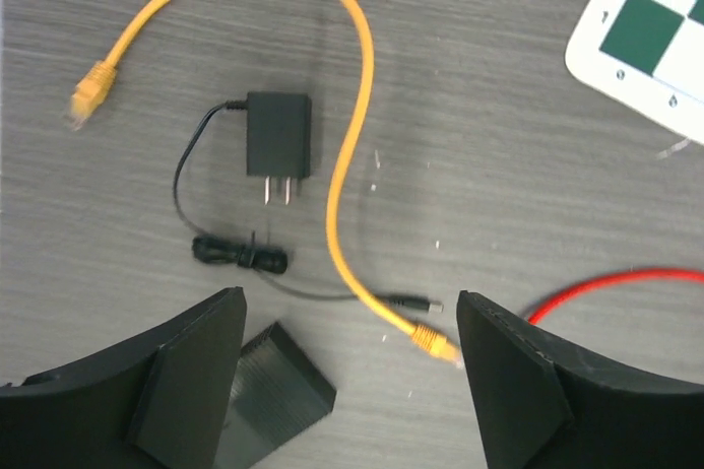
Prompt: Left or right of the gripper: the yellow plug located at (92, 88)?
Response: Left.

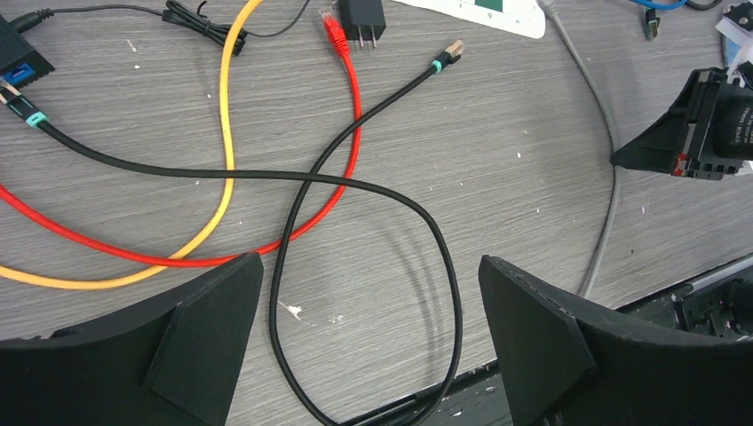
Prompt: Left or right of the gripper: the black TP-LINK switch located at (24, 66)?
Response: Left.

